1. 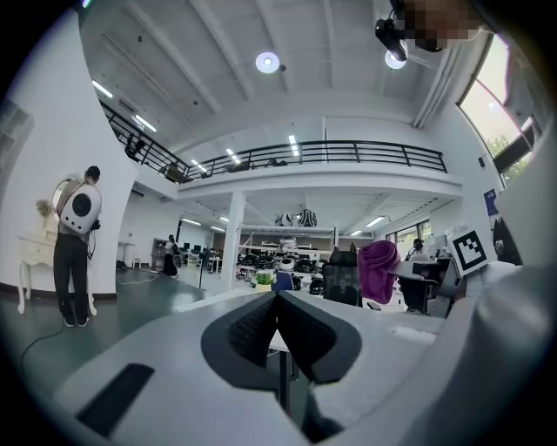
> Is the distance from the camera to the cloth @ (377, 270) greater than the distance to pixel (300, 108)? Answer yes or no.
no
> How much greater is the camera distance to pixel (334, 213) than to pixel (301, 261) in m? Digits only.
1.9
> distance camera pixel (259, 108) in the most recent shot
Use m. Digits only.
3.7
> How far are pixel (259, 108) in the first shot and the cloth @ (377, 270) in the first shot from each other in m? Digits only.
5.5
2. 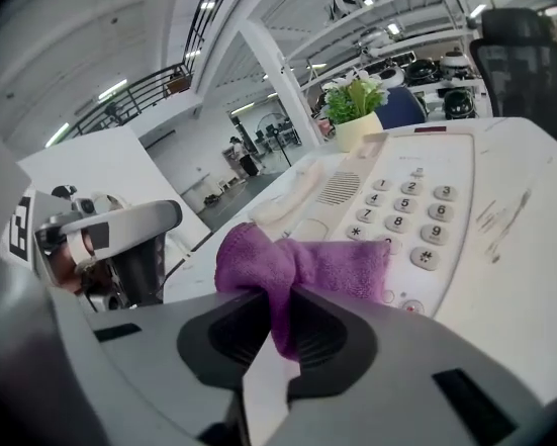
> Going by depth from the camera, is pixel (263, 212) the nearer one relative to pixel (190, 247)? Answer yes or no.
yes
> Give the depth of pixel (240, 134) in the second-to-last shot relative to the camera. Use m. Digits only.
5.4
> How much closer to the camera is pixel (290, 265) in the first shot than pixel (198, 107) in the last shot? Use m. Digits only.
1.0
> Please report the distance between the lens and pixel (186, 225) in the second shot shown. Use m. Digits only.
2.2
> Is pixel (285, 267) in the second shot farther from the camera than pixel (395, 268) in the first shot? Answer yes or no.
no
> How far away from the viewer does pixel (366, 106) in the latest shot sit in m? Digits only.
0.3
